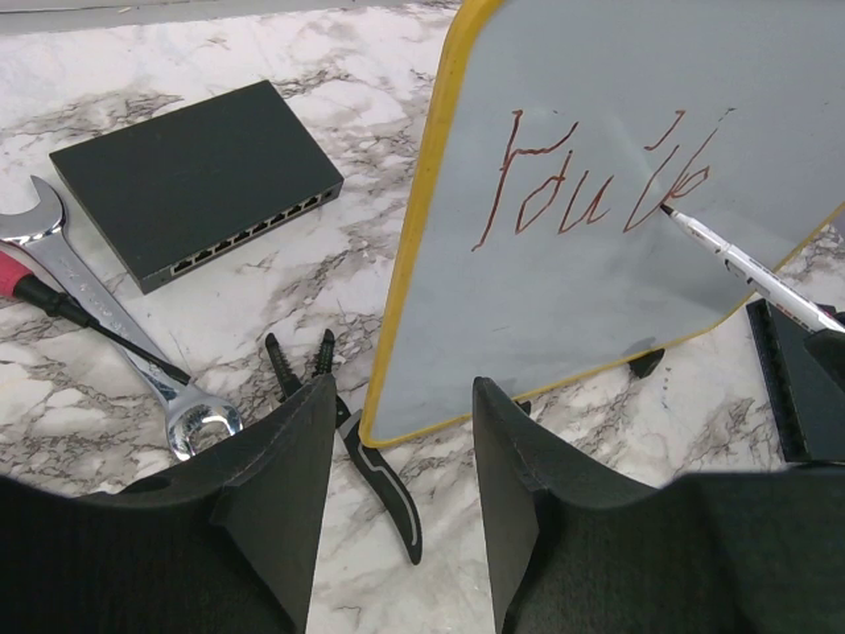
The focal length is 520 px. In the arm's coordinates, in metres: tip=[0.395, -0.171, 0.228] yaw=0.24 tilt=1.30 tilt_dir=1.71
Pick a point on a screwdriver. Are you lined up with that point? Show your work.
Screwdriver: pixel (19, 283)
Spot straight below the gripper: (308, 477)
Gap right in the picture: about -0.177 m
Gap up in the picture: about 0.098 m
Picture right, in the arm's axes = (cos(yaw), sin(yaw)) = (cos(0.24), sin(0.24)) = (0.971, 0.238)
Picture up, in the arm's axes = (-sin(yaw), cos(yaw)) = (-0.238, 0.971)
Move = gap right * picture right + gap up * picture up = -0.177 * (0.971, 0.238) + 0.098 * (-0.238, 0.971) = (-0.195, 0.053) m
New position = tip + move = (0.395, -0.171) + (-0.195, 0.053) = (0.200, -0.118) m
Distance to move = sqrt((-0.195)^2 + 0.053^2) = 0.202 m
Lined up (within 0.02 m)? 0.202 >= 0.02, so no
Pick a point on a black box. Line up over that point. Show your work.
Black box: pixel (177, 188)
Spot straight below the gripper: (308, 477)
Gap right in the picture: about -0.106 m
Gap up in the picture: about 0.176 m
Picture right, in the arm's axes = (cos(yaw), sin(yaw)) = (cos(0.24), sin(0.24)) = (0.971, 0.238)
Picture up, in the arm's axes = (-sin(yaw), cos(yaw)) = (-0.238, 0.971)
Move = gap right * picture right + gap up * picture up = -0.106 * (0.971, 0.238) + 0.176 * (-0.238, 0.971) = (-0.145, 0.146) m
New position = tip + move = (0.395, -0.171) + (-0.145, 0.146) = (0.250, -0.025) m
Distance to move = sqrt((-0.145)^2 + 0.146^2) = 0.206 m
Lined up already (within 0.02 m)? 0.206 >= 0.02, so no
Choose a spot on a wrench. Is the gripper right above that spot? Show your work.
Wrench: pixel (36, 231)
Spot straight below the gripper: (308, 477)
Gap right in the picture: about -0.181 m
Gap up in the picture: about 0.137 m
Picture right, in the arm's axes = (cos(yaw), sin(yaw)) = (cos(0.24), sin(0.24)) = (0.971, 0.238)
Picture up, in the arm's axes = (-sin(yaw), cos(yaw)) = (-0.238, 0.971)
Move = gap right * picture right + gap up * picture up = -0.181 * (0.971, 0.238) + 0.137 * (-0.238, 0.971) = (-0.208, 0.090) m
New position = tip + move = (0.395, -0.171) + (-0.208, 0.090) = (0.187, -0.081) m
Distance to move = sqrt((-0.208)^2 + 0.090^2) = 0.227 m
Lined up (within 0.02 m)? 0.227 >= 0.02, so no
